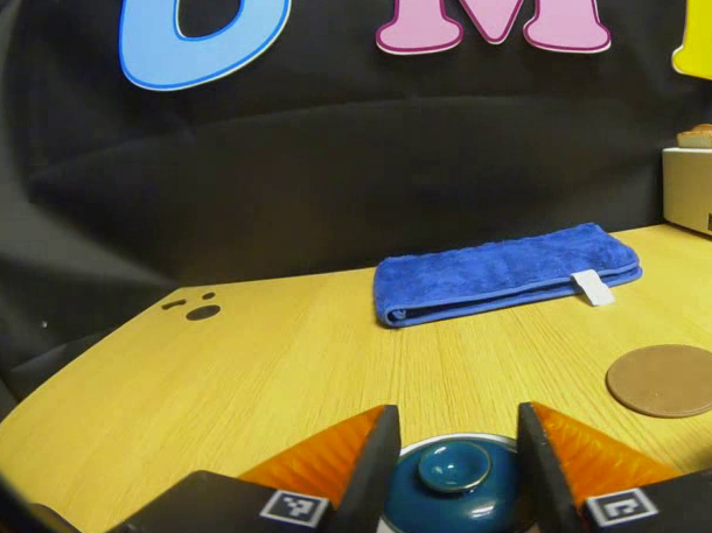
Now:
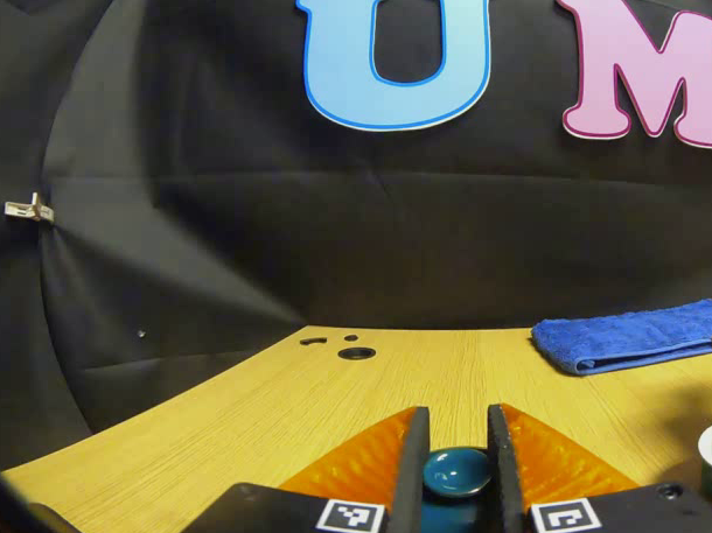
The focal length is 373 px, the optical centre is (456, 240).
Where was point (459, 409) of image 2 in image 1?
[251, 372]
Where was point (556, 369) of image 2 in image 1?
[376, 320]
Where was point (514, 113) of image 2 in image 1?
[324, 43]
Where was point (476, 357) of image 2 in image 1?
[307, 307]
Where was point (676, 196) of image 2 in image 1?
[533, 109]
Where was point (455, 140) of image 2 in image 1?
[263, 81]
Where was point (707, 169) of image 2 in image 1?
[578, 77]
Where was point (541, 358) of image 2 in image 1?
[371, 306]
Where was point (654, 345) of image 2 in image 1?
[490, 288]
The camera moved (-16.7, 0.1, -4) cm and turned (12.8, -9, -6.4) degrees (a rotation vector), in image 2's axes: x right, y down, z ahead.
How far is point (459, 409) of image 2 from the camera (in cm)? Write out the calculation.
Match in image 1: (251, 372)
Lens distortion: too large to triangulate
Estimated depth ~ 32.4 cm
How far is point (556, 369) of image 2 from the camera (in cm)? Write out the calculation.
Match in image 1: (376, 320)
Lens distortion: too large to triangulate
Estimated depth ~ 43.0 cm
